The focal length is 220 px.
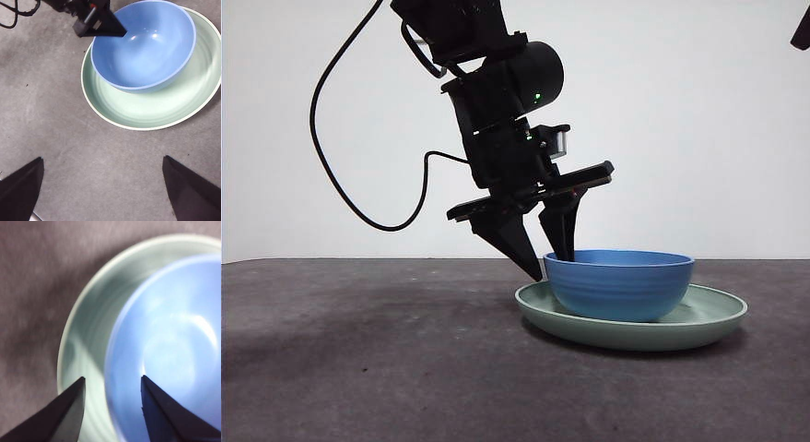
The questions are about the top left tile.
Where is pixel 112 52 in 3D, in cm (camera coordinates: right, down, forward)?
(0.3, -9.1, 34.7)

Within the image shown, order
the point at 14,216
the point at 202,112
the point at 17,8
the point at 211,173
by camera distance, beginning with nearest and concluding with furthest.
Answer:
the point at 14,216, the point at 211,173, the point at 202,112, the point at 17,8

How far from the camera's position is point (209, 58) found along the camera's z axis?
1.020ft

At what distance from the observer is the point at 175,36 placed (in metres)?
0.317

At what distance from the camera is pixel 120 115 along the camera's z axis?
0.326m

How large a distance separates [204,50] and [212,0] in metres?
0.091

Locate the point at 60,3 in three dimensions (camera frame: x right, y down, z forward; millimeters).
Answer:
(-62, -130, 273)

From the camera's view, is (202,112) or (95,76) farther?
(95,76)

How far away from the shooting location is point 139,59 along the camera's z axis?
0.348 metres

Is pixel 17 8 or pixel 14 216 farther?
pixel 17 8

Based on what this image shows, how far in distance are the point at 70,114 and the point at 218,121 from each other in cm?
20.9

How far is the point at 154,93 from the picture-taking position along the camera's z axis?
323mm

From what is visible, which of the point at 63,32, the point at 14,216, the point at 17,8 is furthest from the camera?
the point at 17,8

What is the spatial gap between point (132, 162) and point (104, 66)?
0.145m

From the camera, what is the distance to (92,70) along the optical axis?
0.352 m

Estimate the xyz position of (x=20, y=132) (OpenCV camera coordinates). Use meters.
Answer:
(-0.151, 0.038, 0.371)

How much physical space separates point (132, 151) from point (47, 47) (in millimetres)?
256

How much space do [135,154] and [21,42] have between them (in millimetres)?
324

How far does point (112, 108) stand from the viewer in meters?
0.334

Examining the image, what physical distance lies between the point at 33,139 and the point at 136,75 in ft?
0.626

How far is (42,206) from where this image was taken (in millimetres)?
315

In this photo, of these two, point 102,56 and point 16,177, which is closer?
point 16,177

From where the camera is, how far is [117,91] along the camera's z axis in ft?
1.115
